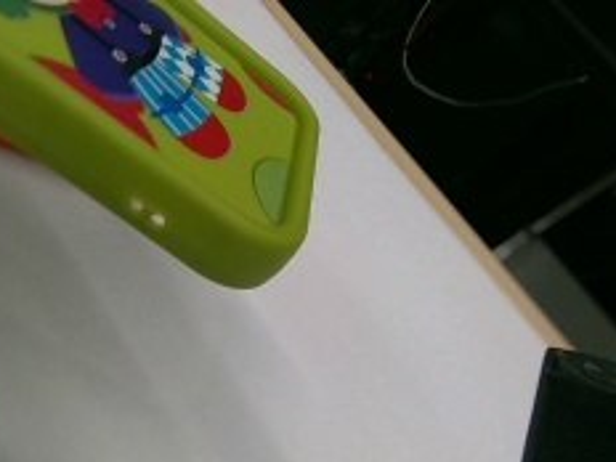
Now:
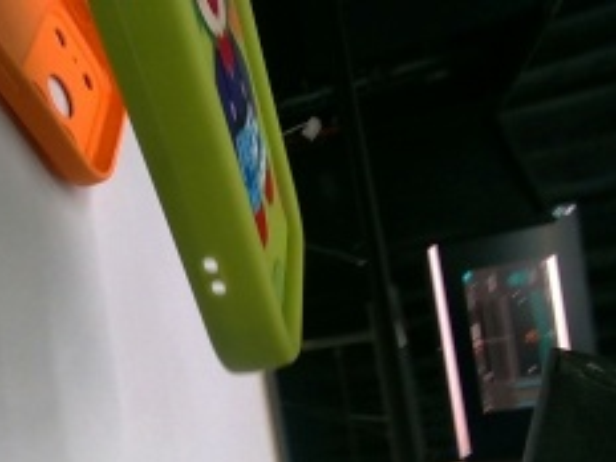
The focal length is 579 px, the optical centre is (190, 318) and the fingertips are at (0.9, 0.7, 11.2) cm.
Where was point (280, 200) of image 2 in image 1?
[268, 99]
